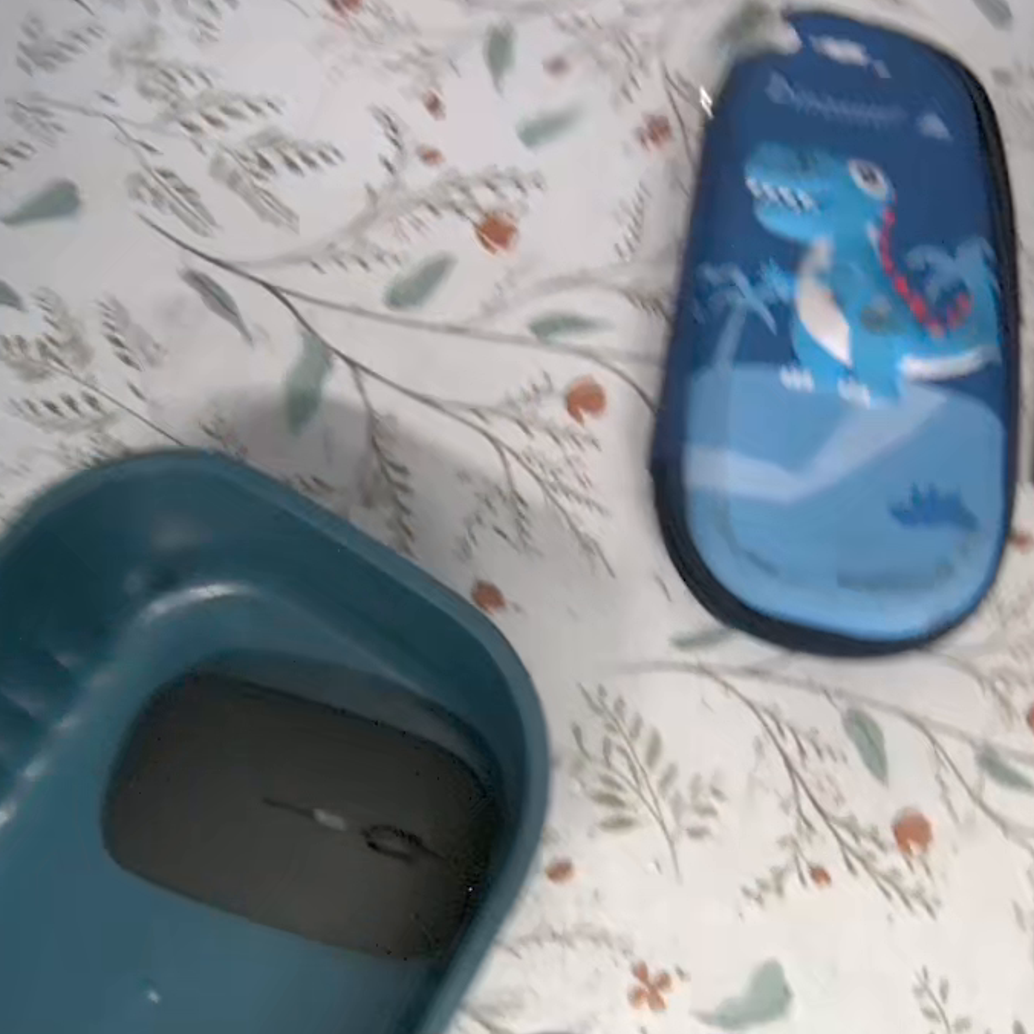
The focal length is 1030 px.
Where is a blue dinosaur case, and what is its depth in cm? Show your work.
Location: (843, 361)
Opposite edges: (676, 313), (1017, 358)
Apparent span = sqrt((1017 - 676)^2 + (358 - 313)^2) = 344 px
Real span ≈ 10.6 cm
Distance from the camera = focal length * real span / apparent span = 1030 * 10.6 / 344 = 31.7 cm
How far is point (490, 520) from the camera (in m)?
0.342
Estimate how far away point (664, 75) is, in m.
0.407
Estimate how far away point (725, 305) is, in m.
0.328
